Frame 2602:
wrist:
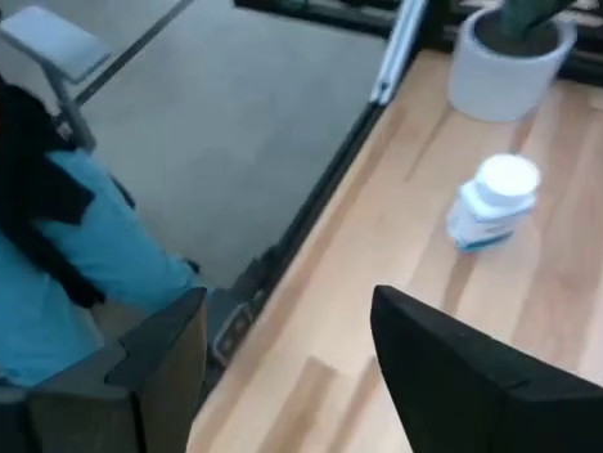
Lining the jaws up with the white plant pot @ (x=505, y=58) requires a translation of 230 millimeters to the right and 76 millimeters up.
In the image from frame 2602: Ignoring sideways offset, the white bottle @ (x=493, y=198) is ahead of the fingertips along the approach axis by 200 millimeters.
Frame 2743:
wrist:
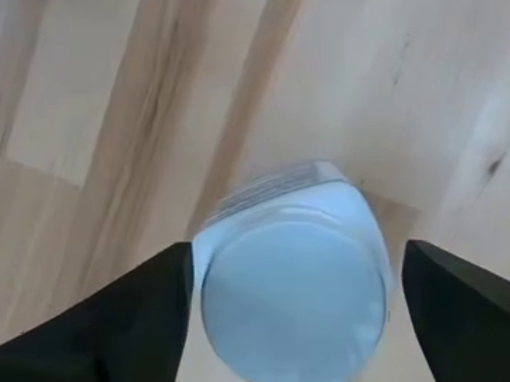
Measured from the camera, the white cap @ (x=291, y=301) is 92 millimeters away.
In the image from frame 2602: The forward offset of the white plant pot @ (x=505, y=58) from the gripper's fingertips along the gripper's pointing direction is 332 millimeters.
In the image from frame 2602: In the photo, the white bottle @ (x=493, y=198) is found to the right of the gripper.
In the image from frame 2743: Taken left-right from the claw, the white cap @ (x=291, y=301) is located 3 millimeters to the left.
